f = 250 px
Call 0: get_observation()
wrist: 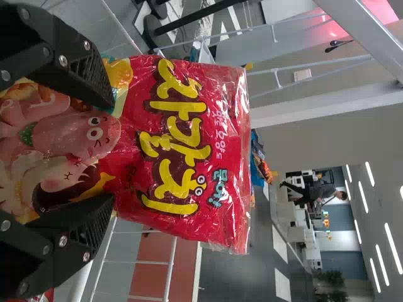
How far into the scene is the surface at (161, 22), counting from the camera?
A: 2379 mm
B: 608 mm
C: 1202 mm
A: 2379 mm
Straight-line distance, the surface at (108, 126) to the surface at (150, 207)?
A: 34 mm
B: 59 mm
B: 59 mm
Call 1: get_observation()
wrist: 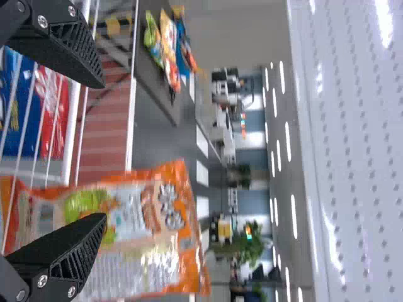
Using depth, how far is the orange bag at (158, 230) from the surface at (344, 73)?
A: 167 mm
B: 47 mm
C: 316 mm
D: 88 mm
C: 316 mm
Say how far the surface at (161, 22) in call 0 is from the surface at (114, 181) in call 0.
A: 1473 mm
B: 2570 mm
B: 2570 mm
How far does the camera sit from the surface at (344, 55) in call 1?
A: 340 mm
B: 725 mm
A: 340 mm
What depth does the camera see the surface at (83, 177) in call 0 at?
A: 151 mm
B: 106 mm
A: 151 mm
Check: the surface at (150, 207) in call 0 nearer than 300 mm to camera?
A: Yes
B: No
A: Yes
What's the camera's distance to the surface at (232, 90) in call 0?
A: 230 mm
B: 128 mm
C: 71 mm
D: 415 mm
A: 230 mm
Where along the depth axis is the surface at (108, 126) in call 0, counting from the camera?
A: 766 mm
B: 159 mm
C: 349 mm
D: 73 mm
B: 159 mm
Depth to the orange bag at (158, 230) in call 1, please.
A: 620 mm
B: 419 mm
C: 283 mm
C: 283 mm
